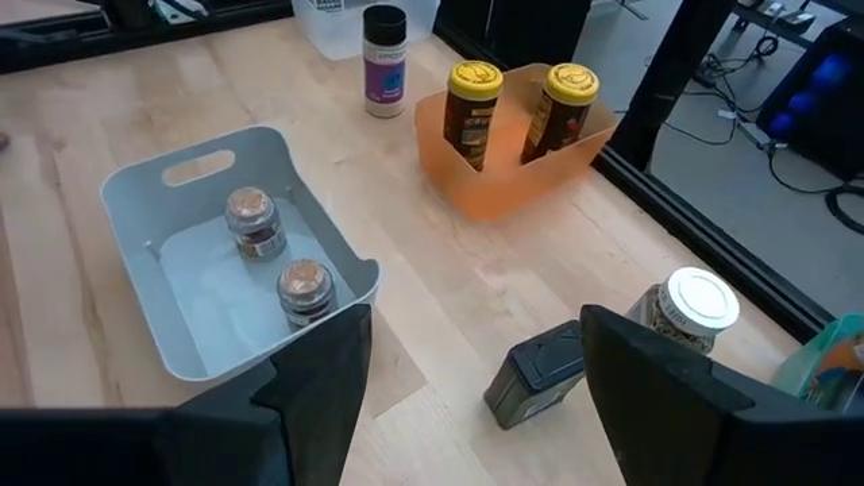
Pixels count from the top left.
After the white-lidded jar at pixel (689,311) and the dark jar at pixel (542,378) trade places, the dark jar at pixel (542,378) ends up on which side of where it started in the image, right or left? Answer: right
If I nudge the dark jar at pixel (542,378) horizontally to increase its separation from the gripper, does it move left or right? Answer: right
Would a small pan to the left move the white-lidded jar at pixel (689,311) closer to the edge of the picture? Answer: yes
